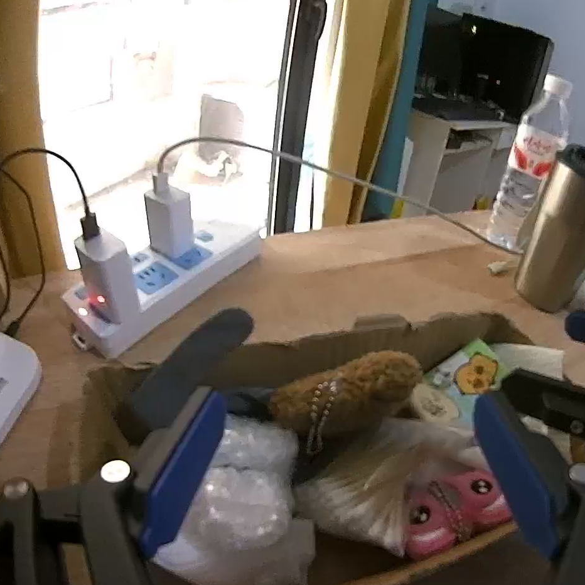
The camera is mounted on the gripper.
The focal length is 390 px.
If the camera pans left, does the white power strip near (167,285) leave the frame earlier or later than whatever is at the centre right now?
later
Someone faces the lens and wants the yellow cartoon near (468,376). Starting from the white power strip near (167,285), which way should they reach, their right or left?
left
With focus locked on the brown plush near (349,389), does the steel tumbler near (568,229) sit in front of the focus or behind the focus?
behind the focus
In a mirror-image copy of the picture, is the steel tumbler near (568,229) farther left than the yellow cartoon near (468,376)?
yes
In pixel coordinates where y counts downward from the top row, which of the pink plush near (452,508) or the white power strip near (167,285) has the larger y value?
the pink plush
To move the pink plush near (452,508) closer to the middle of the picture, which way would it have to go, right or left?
left
